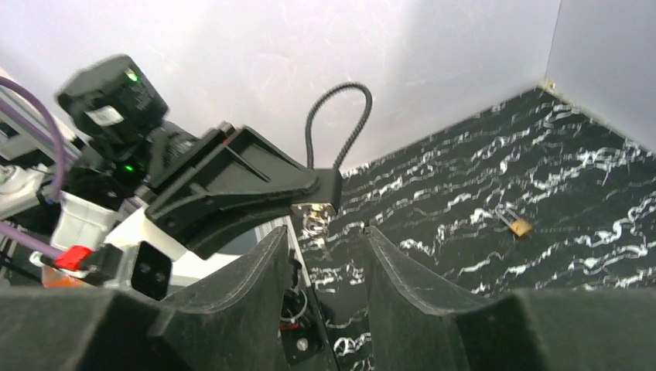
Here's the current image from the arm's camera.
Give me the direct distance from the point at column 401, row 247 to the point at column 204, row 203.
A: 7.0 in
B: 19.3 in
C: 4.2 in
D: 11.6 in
B
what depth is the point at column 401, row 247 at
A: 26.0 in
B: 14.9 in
A
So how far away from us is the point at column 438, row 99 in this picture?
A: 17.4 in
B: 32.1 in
B
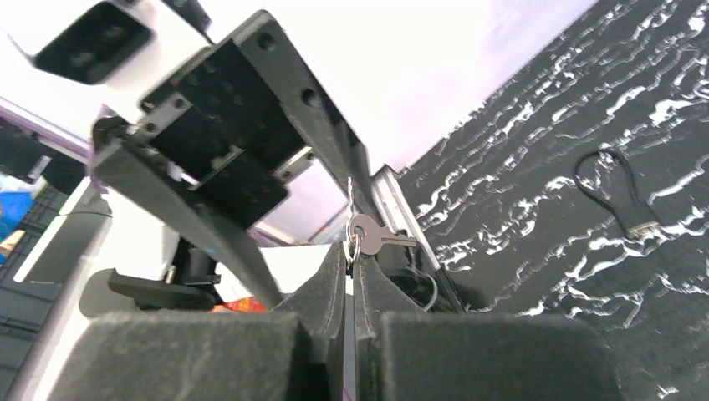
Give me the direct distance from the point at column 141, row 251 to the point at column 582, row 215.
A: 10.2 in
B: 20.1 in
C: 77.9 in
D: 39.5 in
B
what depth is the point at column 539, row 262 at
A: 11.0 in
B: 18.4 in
B
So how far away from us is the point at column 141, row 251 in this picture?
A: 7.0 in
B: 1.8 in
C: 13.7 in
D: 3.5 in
C
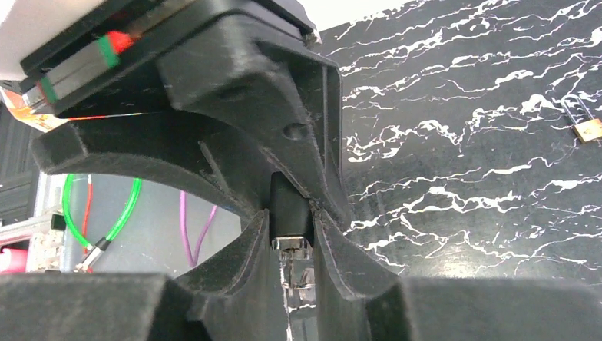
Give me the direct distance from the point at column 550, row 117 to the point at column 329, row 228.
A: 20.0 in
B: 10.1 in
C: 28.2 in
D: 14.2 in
A
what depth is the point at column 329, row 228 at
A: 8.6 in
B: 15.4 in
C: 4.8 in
C
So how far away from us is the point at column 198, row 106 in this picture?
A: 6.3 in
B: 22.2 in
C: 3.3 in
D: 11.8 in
C
